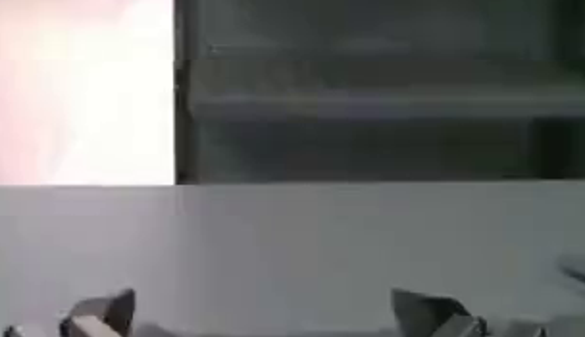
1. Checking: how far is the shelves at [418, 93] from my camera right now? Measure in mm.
1259 mm
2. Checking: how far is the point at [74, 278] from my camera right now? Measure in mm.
468 mm
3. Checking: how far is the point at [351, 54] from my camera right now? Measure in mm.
1503 mm
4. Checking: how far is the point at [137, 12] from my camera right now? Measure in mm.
1620 mm
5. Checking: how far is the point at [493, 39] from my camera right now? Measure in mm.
1584 mm
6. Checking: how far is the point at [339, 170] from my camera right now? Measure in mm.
1612 mm
